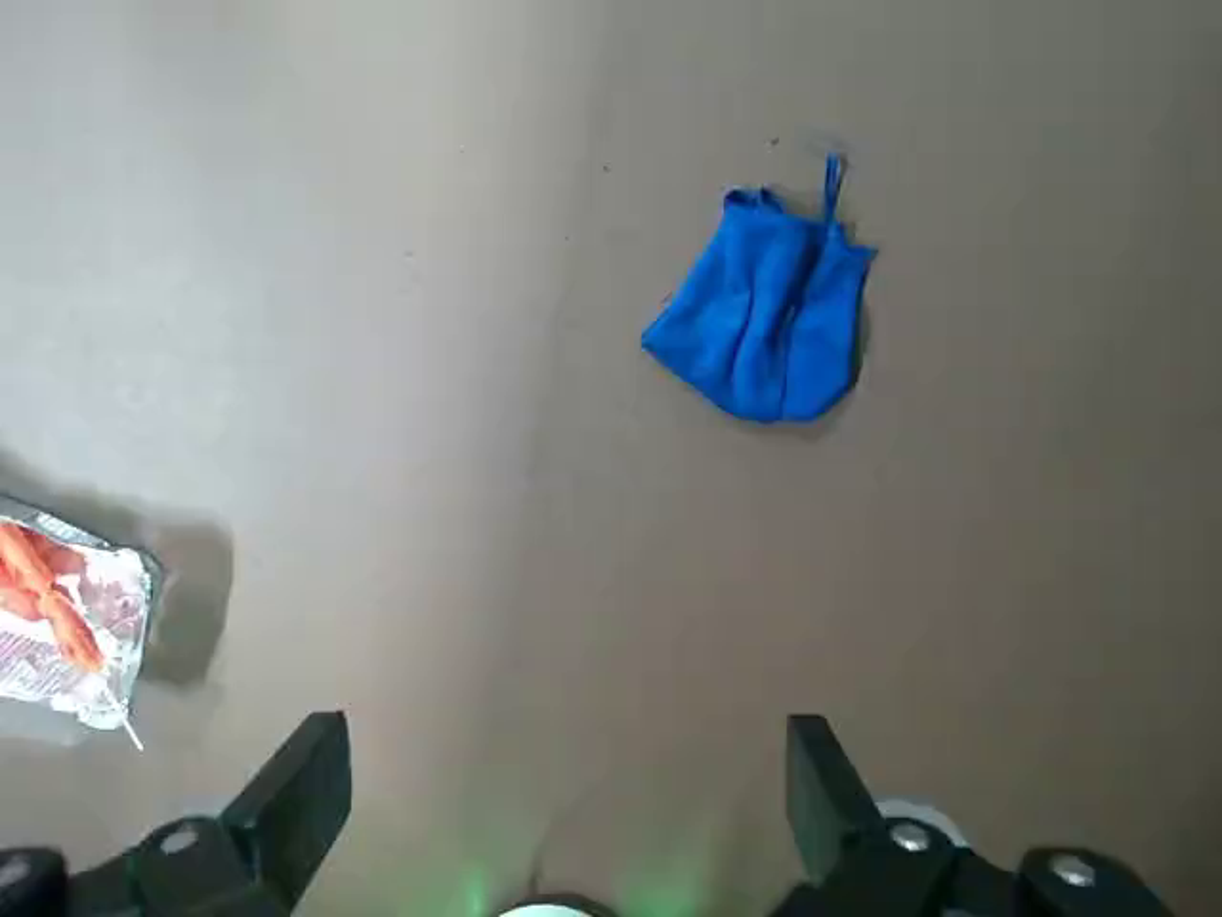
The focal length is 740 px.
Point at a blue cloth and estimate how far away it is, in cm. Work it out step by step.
Position in the image: (757, 329)
Endpoints: (719, 406), (834, 215)
Span in pixels = sqrt((834 - 719)**2 + (406 - 215)**2) = 223 px
Real span ~ 16.1 cm
Depth = focal length * real span / span in pixels = 740 * 16.1 / 223 = 53.4 cm
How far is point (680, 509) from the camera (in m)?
0.587
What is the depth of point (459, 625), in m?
0.611
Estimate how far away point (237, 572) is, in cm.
60.2
